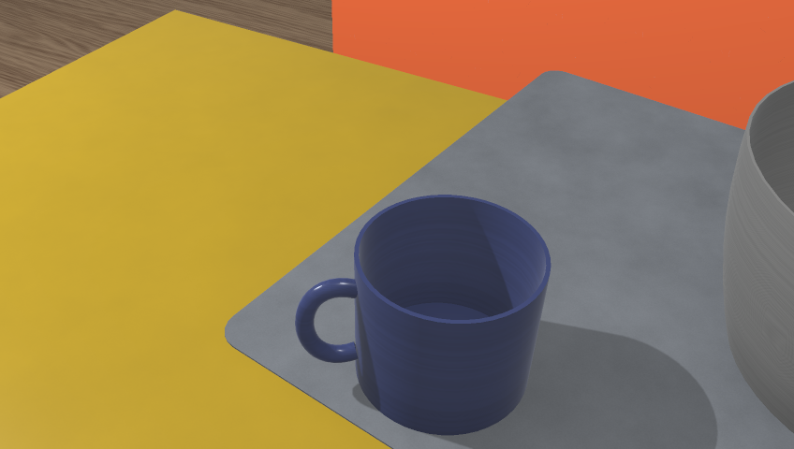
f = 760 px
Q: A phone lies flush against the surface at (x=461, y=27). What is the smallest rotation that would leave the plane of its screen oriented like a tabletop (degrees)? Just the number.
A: 90
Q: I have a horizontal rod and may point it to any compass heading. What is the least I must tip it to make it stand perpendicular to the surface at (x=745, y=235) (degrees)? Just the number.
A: 6
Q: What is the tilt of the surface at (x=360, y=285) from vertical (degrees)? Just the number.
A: 4
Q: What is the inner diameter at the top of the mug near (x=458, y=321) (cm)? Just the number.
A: 9.5
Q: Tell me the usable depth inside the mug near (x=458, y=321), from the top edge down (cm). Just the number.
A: 8.2
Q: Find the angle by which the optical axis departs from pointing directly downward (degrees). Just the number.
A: 51
